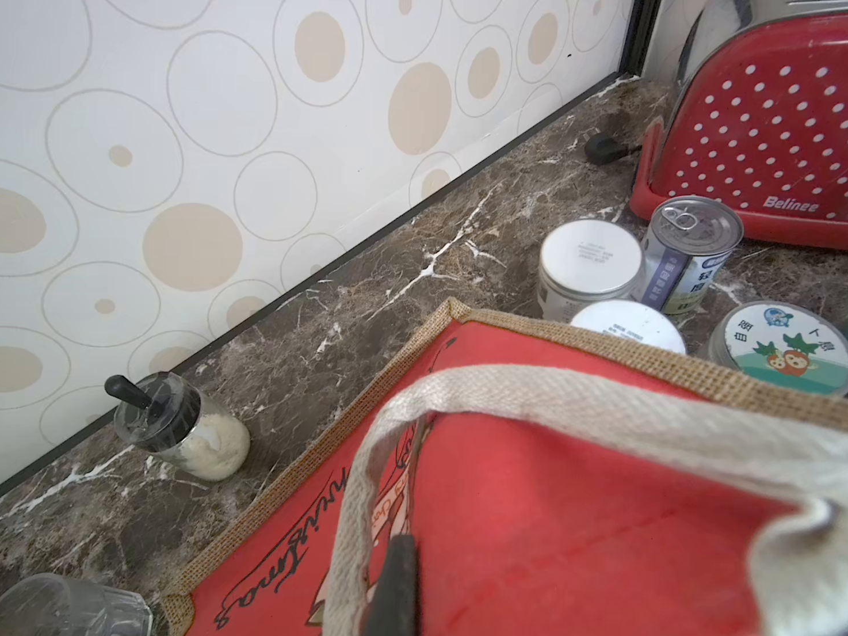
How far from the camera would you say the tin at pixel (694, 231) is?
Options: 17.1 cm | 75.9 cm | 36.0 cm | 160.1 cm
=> 36.0 cm
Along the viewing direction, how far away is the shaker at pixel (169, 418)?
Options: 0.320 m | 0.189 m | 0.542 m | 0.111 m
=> 0.320 m
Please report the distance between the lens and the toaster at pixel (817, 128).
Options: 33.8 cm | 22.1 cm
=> 33.8 cm
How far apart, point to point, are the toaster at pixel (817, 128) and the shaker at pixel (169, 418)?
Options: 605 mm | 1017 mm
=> 605 mm
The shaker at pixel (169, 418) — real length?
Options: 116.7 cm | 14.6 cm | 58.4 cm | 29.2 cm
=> 14.6 cm
